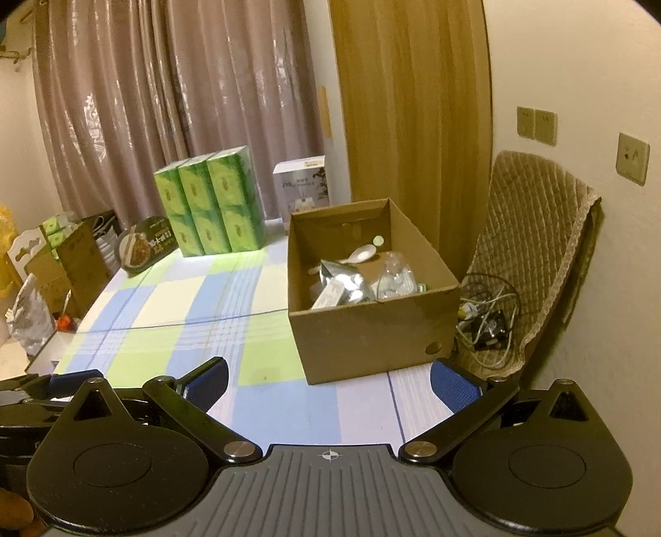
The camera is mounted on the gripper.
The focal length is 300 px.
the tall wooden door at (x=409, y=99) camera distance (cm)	77.1
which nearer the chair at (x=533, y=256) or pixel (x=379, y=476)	pixel (x=379, y=476)
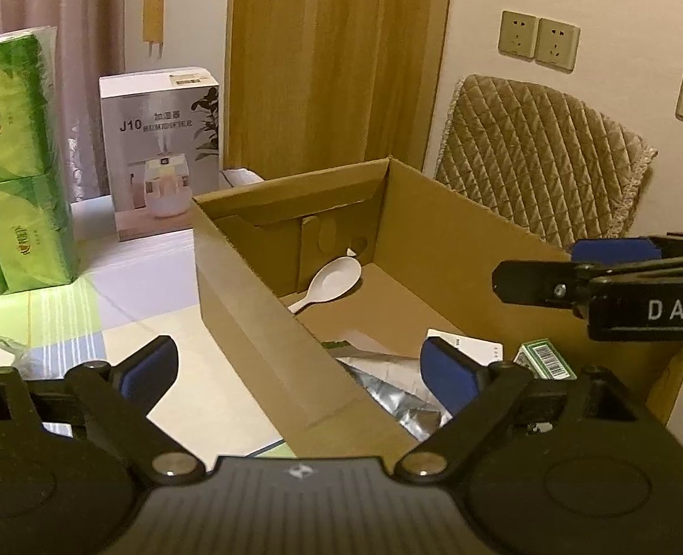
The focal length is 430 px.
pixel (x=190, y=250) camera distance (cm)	46.6
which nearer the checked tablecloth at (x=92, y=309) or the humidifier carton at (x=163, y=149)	checked tablecloth
